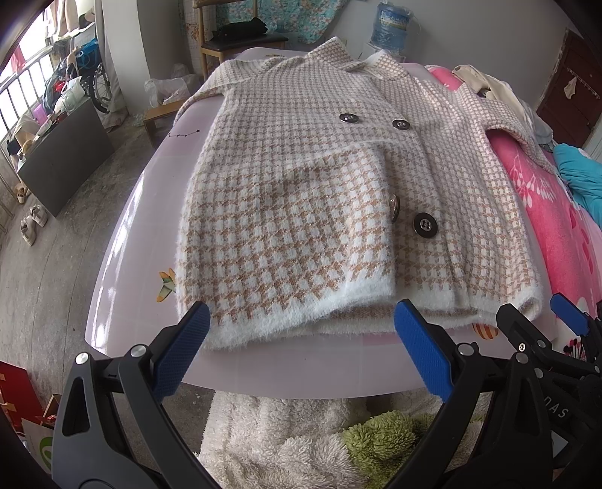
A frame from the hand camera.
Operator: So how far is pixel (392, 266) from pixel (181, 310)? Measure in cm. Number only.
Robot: 16.9
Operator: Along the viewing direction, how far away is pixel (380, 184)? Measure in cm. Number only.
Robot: 20.1
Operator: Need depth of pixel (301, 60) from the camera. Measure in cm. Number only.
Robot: 43.6
